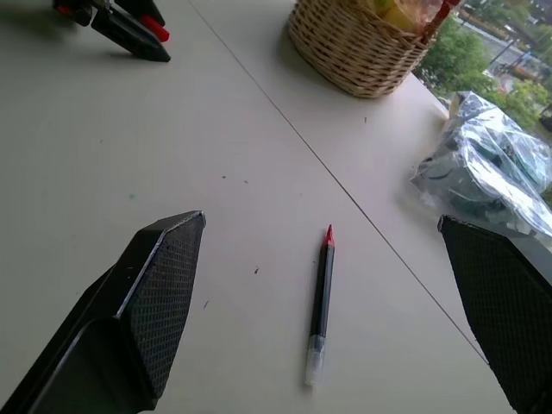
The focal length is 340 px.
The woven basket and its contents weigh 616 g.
At what distance from the camera does the spot at [475, 108] appear?
roughly 51.3cm
Camera-to-point near [319, 302] range?
roughly 28.0cm
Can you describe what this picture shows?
A robot gripper's two black fingers reach over a pale tabletop with a black pen with a red tip, a woven basket, a clear plastic bag and a black and red object on it, with greenery visible outside.
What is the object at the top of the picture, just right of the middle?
It is a woven wicker basket with some items inside.
distance camera the spot at [536, 247]
roughly 7.1cm
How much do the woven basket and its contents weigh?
616 g
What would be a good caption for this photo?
A gripper hovers over a red-tipped pen on a pale table.
At what distance from the camera does the wicker basket near [362, 47] appear?
roughly 45.0cm
